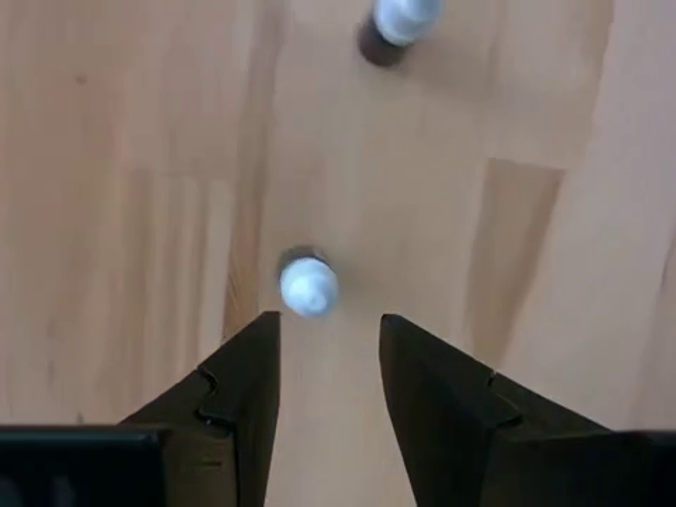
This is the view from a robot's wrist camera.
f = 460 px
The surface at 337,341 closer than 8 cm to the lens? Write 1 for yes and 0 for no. 0
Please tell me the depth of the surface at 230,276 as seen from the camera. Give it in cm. 17.1 cm
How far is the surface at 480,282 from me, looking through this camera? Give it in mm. 189 mm
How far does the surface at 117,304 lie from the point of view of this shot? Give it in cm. 16.5 cm
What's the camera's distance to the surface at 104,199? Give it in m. 0.159 m
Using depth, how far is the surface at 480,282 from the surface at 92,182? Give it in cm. 15.4 cm
